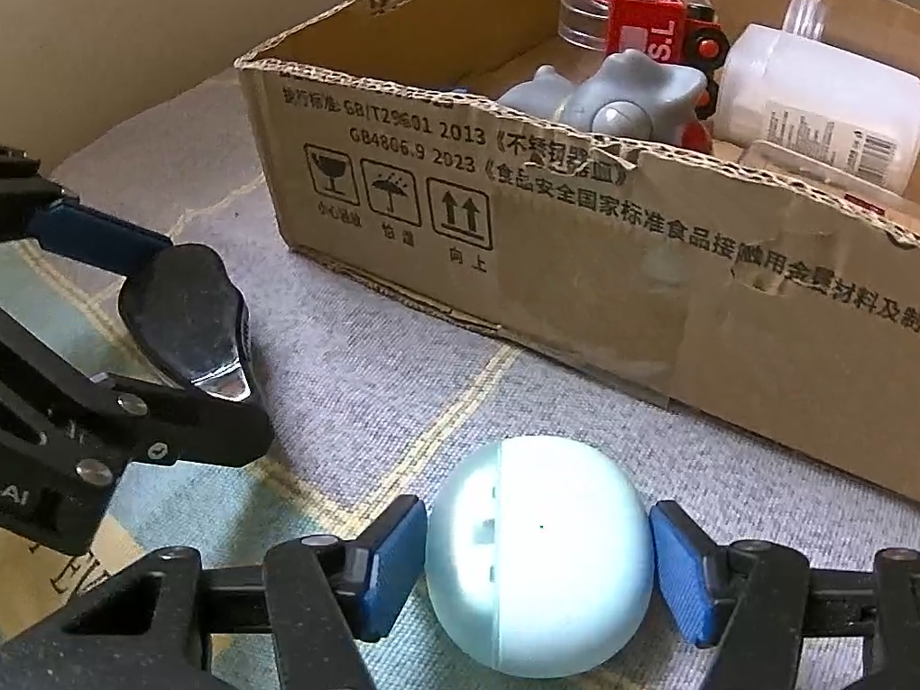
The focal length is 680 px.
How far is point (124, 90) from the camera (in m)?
0.366
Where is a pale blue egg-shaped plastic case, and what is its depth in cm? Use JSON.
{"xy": [539, 532], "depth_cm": 12.1}
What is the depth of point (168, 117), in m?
0.318
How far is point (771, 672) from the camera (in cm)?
6.3
